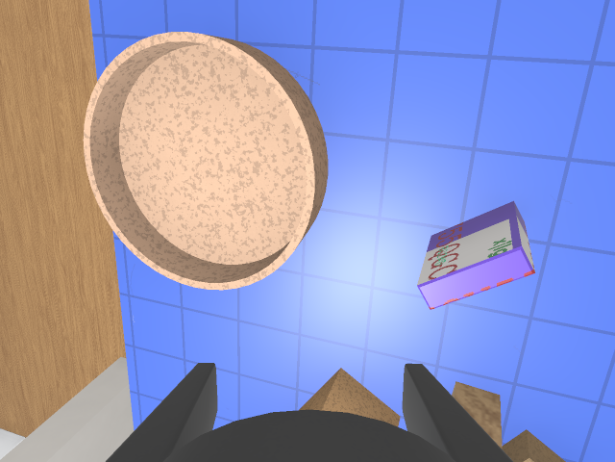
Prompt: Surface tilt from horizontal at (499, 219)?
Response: Approx. 90°

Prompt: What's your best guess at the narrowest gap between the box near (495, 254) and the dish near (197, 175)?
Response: Approx. 5.1 cm

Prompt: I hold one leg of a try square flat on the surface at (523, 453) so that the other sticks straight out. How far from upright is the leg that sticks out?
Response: Approx. 90°

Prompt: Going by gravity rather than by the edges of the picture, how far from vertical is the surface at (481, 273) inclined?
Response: Approx. 90°

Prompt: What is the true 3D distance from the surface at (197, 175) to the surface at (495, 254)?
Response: Approx. 14.9 cm

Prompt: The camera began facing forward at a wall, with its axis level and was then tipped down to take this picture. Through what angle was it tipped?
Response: Approx. 63°

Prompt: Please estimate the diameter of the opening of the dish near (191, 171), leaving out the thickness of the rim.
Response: Approx. 11.2 cm

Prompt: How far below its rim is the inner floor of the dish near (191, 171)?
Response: Approx. 2.0 cm

